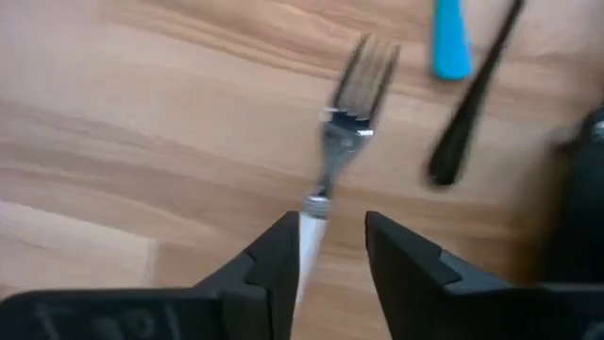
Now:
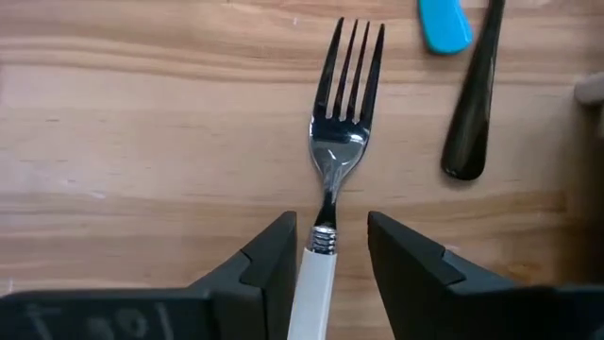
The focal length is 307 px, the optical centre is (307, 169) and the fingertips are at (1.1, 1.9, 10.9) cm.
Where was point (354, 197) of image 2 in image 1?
[352, 180]
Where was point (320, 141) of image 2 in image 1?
[332, 126]
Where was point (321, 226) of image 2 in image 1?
[319, 196]
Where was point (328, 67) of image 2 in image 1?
[350, 70]
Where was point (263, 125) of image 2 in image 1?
[288, 105]
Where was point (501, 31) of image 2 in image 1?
[500, 70]
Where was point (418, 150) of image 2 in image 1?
[409, 153]
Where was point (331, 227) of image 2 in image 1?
[327, 198]
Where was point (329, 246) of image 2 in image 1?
[323, 213]
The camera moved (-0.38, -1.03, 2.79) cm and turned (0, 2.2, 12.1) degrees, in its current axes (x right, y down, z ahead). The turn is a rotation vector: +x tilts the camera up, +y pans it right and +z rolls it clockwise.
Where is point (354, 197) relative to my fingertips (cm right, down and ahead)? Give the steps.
Same point in image 1: (352, 180)
Lens distortion: small
With the camera's turn undone = (352, 180) rotated by (0, -2.2, -12.1) degrees = (341, 172)
Disparity in y = 172 - 197 = -25 px
Pixels from centre = 172 - 169 = 3 px
Depth = (focal length * move down - pixels from centre * move ahead) / disparity = (307 * (-1.03) - 3 * 2.79) / (-25) = (-316.21 - 8.37) / (-25) = -324.58 / (-25) = 13.0 cm
Right of the camera = (x - centre x) * depth / focal length = (354 - 307) * 13.0 / 307 = 2.0 cm
Down from the camera = (y - centre y) * depth / focal length = (197 - 169) * 13.0 / 307 = 1.2 cm
Offset = (right, down, depth) - fingertips = (2.0, 1.2, 13.0) - (1.1, 1.9, 10.9) = (0.9, -0.7, 2.1) cm
Between the fingers? no
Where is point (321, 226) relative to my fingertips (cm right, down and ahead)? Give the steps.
Same point in image 1: (319, 196)
Lens distortion: small
With the camera's turn undone = (319, 196) rotated by (0, -2.2, -12.1) degrees = (313, 194)
Disparity in y = 194 - 226 = -32 px
Pixels from centre = 194 - 169 = 25 px
Depth = (focal length * move down - pixels from centre * move ahead) / disparity = (307 * (-1.03) - 25 * 2.79) / (-32) = (-316.21 - 69.75) / (-32) = -385.96 / (-32) = 12.1 cm
Right of the camera = (x - centre x) * depth / focal length = (321 - 307) * 12.1 / 307 = 0.6 cm
Down from the camera = (y - centre y) * depth / focal length = (226 - 169) * 12.1 / 307 = 2.2 cm
Offset = (right, down, depth) - fingertips = (0.6, 2.2, 12.1) - (1.1, 1.9, 10.9) = (-0.5, 0.3, 1.2) cm
Between the fingers? maybe
